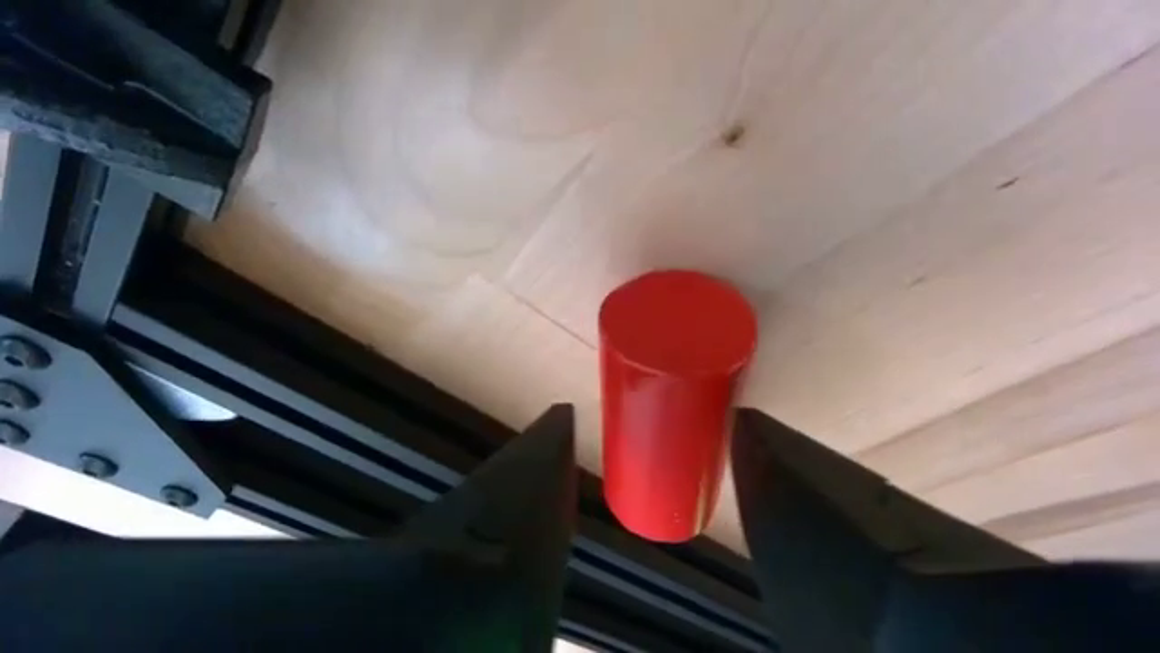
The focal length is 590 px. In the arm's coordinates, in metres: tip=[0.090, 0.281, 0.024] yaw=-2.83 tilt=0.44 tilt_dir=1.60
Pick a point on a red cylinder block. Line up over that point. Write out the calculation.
Red cylinder block: pixel (675, 399)
Where the gripper would land: (639, 433)
Offset right in the picture ~ 0.006 m
Offset up in the picture ~ 0.011 m
Picture right, in the arm's axes = (cos(yaw), sin(yaw)) = (cos(-2.83), sin(-2.83)) = (-0.952, -0.307)
Picture up, in the arm's axes = (-sin(yaw), cos(yaw)) = (0.307, -0.952)
Move = offset right * picture right + offset up * picture up = 0.006 * (-0.952, -0.307) + 0.011 * (0.307, -0.952) = (-0.002, -0.012) m
Goal = tip + move = (0.090, 0.281) + (-0.002, -0.012) = (0.088, 0.269) m
Length of the move = sqrt((-0.002)**2 + (-0.012)**2) = 0.012 m
Lined up already (within 0.02 m)? 0.012 < 0.02, so yes
